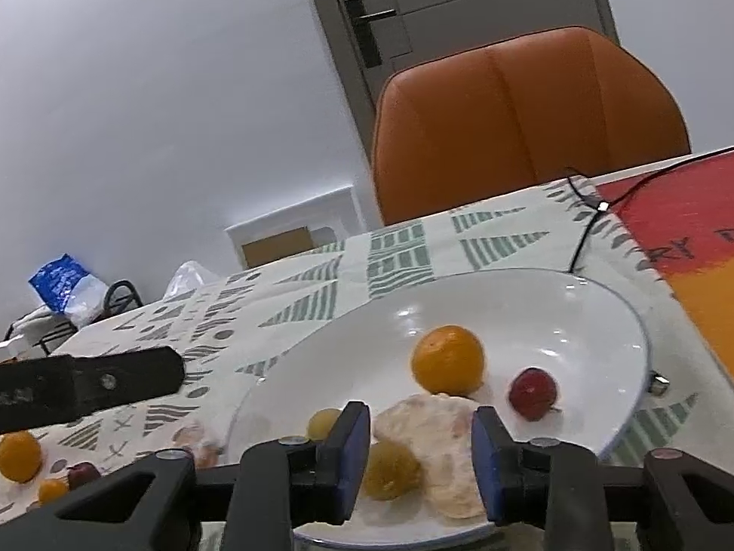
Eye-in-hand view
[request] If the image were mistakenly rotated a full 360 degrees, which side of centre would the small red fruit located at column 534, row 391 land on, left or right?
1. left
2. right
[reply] 2
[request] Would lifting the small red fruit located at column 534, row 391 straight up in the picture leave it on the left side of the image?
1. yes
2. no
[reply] 2
